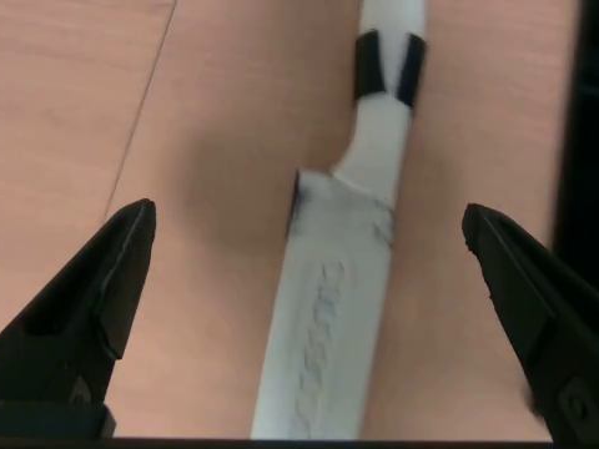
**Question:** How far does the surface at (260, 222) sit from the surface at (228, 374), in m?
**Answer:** Around 0.071m.

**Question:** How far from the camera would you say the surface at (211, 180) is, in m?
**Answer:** Roughly 0.200m.

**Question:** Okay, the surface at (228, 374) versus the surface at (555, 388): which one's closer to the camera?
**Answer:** The surface at (555, 388), I think.

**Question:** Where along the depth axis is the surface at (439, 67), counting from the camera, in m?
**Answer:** Estimated at 0.205m.

